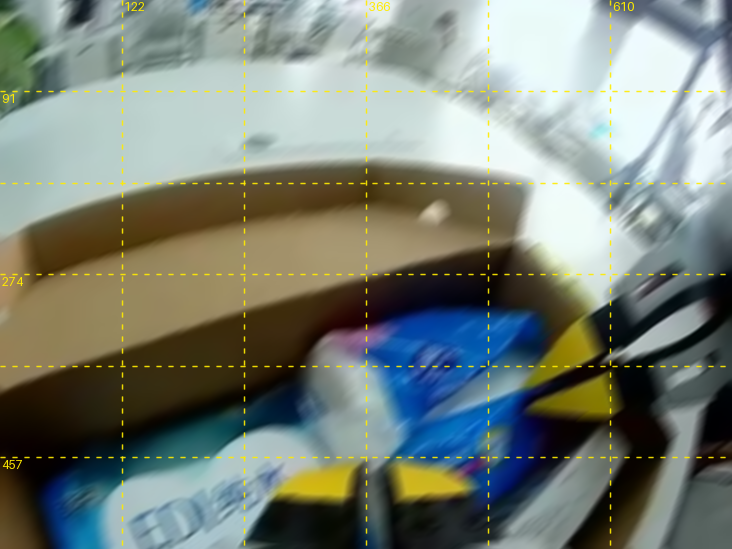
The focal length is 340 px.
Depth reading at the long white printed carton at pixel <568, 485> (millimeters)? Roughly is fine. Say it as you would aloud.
One hundred ten millimetres
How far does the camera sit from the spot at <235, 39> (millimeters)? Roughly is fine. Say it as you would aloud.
Two thousand one hundred fifty-one millimetres
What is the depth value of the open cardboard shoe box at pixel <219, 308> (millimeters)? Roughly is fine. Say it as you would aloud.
One hundred eleven millimetres
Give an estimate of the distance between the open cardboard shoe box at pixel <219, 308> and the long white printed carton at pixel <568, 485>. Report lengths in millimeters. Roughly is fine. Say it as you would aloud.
One hundred sixty-four millimetres
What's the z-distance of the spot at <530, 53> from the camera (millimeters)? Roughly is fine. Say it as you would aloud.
Three thousand eight hundred twenty millimetres
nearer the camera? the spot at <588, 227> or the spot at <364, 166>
The spot at <364, 166>
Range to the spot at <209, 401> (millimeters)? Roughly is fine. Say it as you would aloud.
One hundred thirty millimetres
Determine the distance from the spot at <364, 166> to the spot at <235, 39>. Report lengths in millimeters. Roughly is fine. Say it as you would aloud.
Two thousand eight hundred forty-one millimetres
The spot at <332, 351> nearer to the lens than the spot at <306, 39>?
Yes
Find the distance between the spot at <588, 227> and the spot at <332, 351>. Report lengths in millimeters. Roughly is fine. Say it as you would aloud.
Five hundred forty-three millimetres
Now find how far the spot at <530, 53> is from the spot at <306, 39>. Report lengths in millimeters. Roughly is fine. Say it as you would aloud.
Three thousand one hundred seventy millimetres
